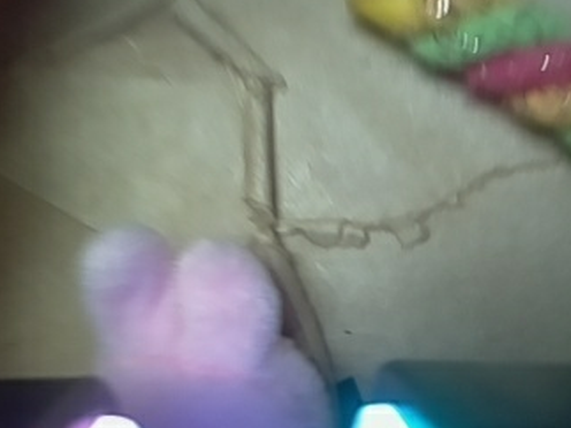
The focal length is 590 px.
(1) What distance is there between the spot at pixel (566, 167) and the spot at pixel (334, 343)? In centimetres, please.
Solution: 5.3 cm.
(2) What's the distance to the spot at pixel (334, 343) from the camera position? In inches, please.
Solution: 4.6 in.
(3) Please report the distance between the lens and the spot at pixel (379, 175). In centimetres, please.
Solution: 11.5 cm.
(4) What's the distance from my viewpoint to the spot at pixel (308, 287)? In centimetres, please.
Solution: 11.8 cm.
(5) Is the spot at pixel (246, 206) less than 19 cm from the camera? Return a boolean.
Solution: True
